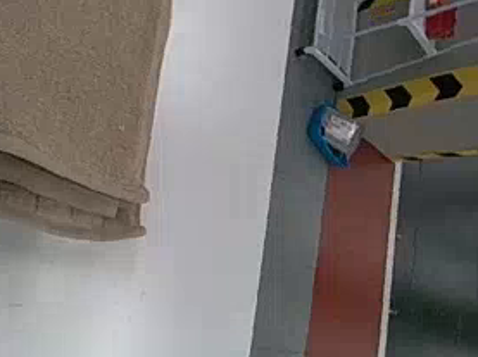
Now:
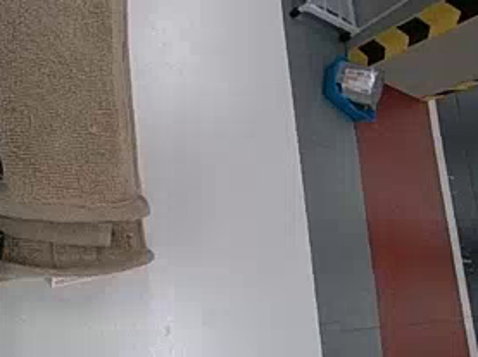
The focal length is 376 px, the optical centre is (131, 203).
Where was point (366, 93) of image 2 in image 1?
[344, 142]
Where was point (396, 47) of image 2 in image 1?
[379, 107]
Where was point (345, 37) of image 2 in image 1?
[339, 86]
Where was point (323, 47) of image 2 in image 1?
[317, 90]
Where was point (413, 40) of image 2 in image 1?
[395, 105]
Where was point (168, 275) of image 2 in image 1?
[152, 254]
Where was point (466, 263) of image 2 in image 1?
[392, 313]
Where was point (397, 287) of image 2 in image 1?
[329, 321]
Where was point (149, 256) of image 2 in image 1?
[141, 231]
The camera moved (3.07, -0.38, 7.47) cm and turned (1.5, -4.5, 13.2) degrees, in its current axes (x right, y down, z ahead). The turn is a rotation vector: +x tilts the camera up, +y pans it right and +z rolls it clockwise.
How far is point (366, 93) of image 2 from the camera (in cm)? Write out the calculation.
In image 1: (344, 142)
Lens distortion: small
With the camera's turn undone = (344, 142) rotated by (-1.5, 4.5, -13.2) degrees = (364, 97)
Parallax in y = 97 - 93 = 4 px, too small to triangulate
Estimated depth: about 177.1 cm
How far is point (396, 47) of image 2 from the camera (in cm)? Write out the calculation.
In image 1: (379, 107)
Lens distortion: small
With the camera's turn undone = (379, 107) rotated by (-1.5, 4.5, -13.2) degrees = (392, 53)
Parallax in y = 53 - 47 = 6 px, too small to triangulate
Estimated depth: about 183.1 cm
